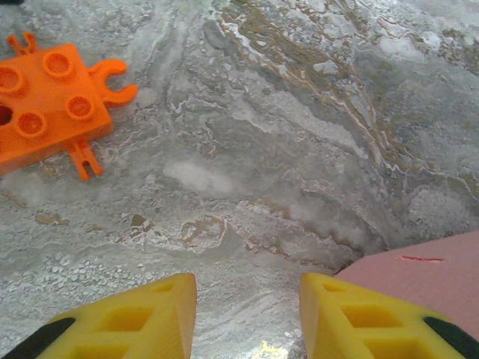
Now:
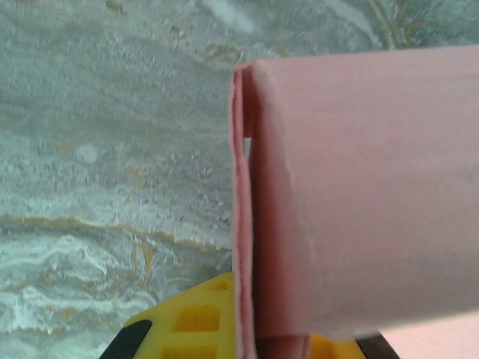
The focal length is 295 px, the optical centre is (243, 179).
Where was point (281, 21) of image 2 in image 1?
[261, 165]
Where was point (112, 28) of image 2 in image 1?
[53, 247]
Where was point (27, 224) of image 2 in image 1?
out of view
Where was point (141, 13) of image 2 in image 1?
[88, 214]
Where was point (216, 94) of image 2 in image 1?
[207, 282]
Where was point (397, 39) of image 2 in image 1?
[381, 144]
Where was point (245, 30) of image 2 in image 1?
[222, 191]
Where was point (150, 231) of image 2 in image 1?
out of view
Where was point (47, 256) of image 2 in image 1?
out of view
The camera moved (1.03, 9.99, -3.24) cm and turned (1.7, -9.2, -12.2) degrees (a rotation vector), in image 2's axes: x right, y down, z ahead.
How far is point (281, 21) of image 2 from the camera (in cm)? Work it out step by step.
Match in image 1: (261, 165)
Lens distortion: small
Corrected for the turn = (261, 165) rotated by (-1.7, 9.2, 12.2) degrees = (311, 183)
Disparity in y = 183 − 21 = 162 px
Pixels from centre = 183 − 179 = 4 px
Depth = (focal length × move down − pixels from centre × move ahead) / disparity = (295 × 9.99 − 4 × (-3.24)) / 162 = (2947.05 − (-12.96)) / 162 = 2960.01 / 162 = 18.3 cm
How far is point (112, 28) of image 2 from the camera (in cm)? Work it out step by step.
Match in image 1: (53, 247)
Lens distortion: small
Corrected for the turn = (53, 247) rotated by (-1.7, 9.2, 12.2) degrees = (103, 216)
Disparity in y = 216 − 28 = 188 px
Pixels from centre = 216 − 179 = 37 px
Depth = (focal length × move down − pixels from centre × move ahead) / disparity = (295 × 9.99 − 37 × (-3.24)) / 188 = (2947.05 − (-119.88)) / 188 = 3066.93 / 188 = 16.3 cm
